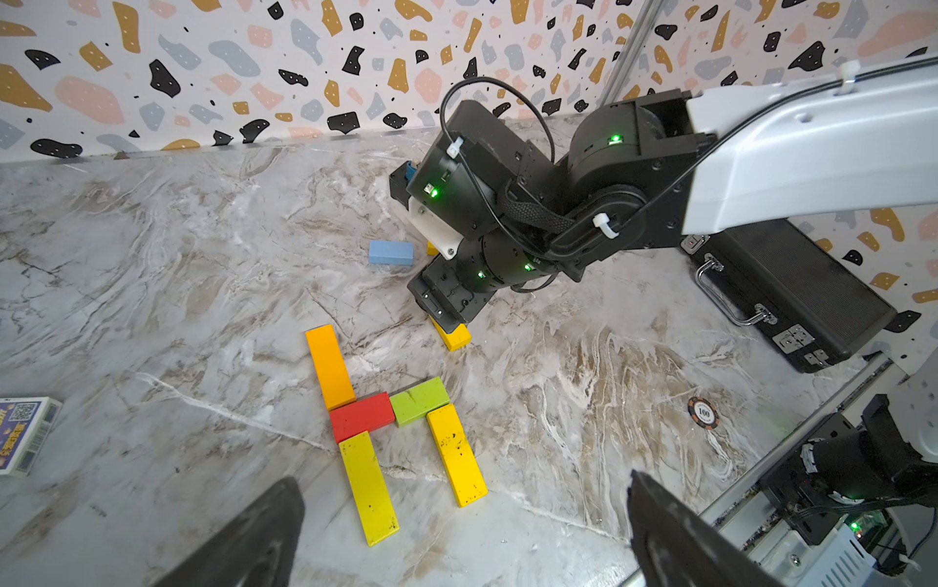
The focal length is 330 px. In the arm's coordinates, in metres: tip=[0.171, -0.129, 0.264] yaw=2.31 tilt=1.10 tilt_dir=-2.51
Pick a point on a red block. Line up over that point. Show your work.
Red block: at (361, 415)
Where the gripper would land: (406, 535)
Offset right in the picture ≈ -0.057 m
Offset up in the picture ≈ 0.095 m
Picture right, in the arm's axes = (cos(yaw), sin(yaw)) = (cos(2.31), sin(2.31)) = (-0.674, 0.739)
Picture up, in the arm's axes = (-sin(yaw), cos(yaw)) = (-0.739, -0.674)
Move = offset right * picture right + offset up * picture up = -0.057 * (-0.674, 0.739) + 0.095 * (-0.739, -0.674) = (-0.032, -0.106) m
Target = tip + move = (0.171, -0.129) + (-0.032, -0.106) = (0.139, -0.235) m
Length of the move = sqrt((-0.032)^2 + (-0.106)^2) = 0.111 m
Lined up to begin with (within 0.02 m)? 0.111 >= 0.02, so no
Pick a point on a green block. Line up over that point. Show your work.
Green block: at (419, 400)
Where the gripper would land: (406, 535)
Offset right in the picture ≈ 0.001 m
Offset up in the picture ≈ 0.113 m
Picture right, in the arm's axes = (cos(yaw), sin(yaw)) = (cos(2.31), sin(2.31)) = (-0.674, 0.739)
Picture up, in the arm's axes = (-sin(yaw), cos(yaw)) = (-0.739, -0.674)
Move = offset right * picture right + offset up * picture up = 0.001 * (-0.674, 0.739) + 0.113 * (-0.739, -0.674) = (-0.084, -0.075) m
Target = tip + move = (0.171, -0.129) + (-0.084, -0.075) = (0.087, -0.204) m
Length of the move = sqrt((-0.084)^2 + (-0.075)^2) = 0.113 m
Lined up to begin with (within 0.02 m)? 0.113 >= 0.02, so no
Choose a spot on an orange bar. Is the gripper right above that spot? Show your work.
Orange bar: at (330, 365)
Where the gripper would land: (406, 535)
Offset right in the picture ≈ -0.097 m
Offset up in the picture ≈ 0.143 m
Picture right, in the arm's axes = (cos(yaw), sin(yaw)) = (cos(2.31), sin(2.31)) = (-0.674, 0.739)
Picture up, in the arm's axes = (-sin(yaw), cos(yaw)) = (-0.739, -0.674)
Move = offset right * picture right + offset up * picture up = -0.097 * (-0.674, 0.739) + 0.143 * (-0.739, -0.674) = (-0.040, -0.168) m
Target = tip + move = (0.171, -0.129) + (-0.040, -0.168) = (0.131, -0.297) m
Length of the move = sqrt((-0.040)^2 + (-0.168)^2) = 0.173 m
Lined up (within 0.02 m)? 0.173 >= 0.02, so no
